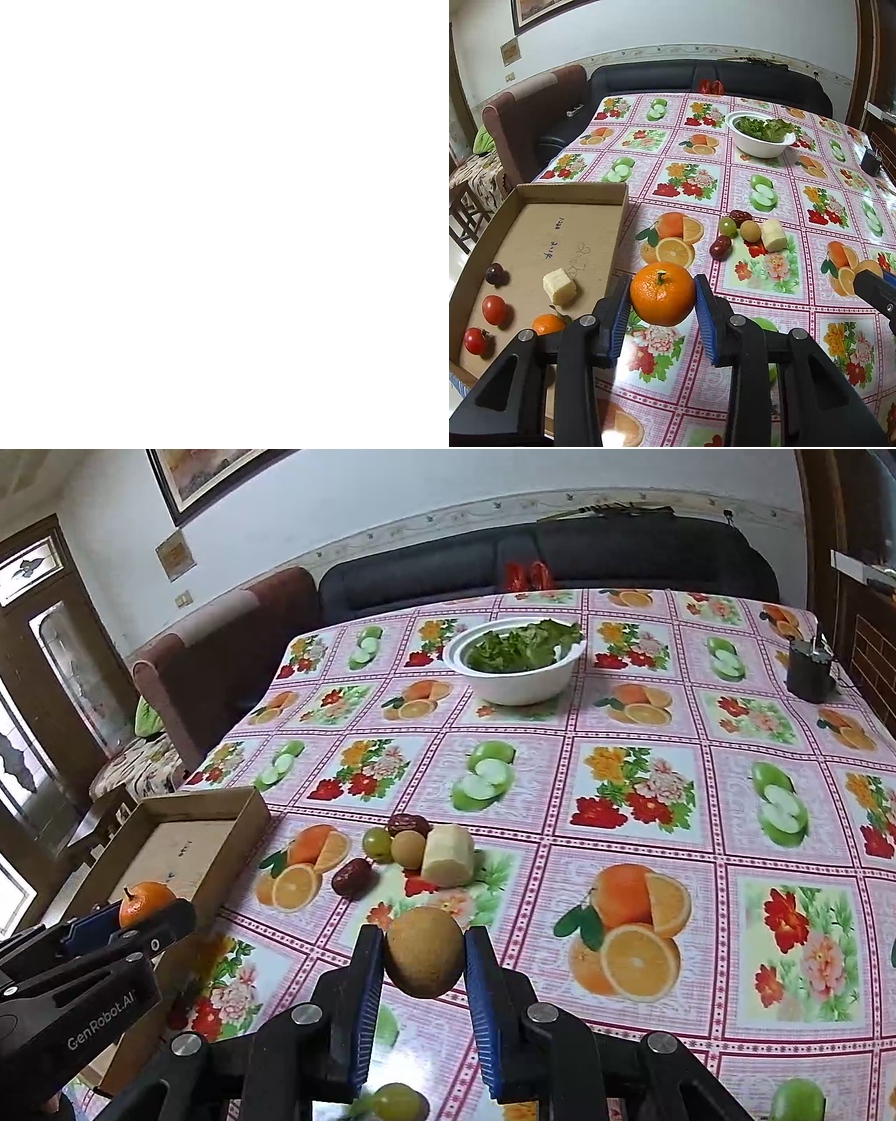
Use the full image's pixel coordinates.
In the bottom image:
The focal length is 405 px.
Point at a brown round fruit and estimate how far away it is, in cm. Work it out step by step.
Location: (425, 951)
Opposite edges: (424, 906), (424, 999)
Size in pixels = 999 - 906 = 93 px
Actual size: about 2.6 cm
Depth = focal length * actual size / size in pixels = 405 * 2.6 / 93 = 11.3 cm
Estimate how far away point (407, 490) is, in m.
1.254
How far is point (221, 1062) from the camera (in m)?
0.062
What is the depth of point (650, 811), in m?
0.256
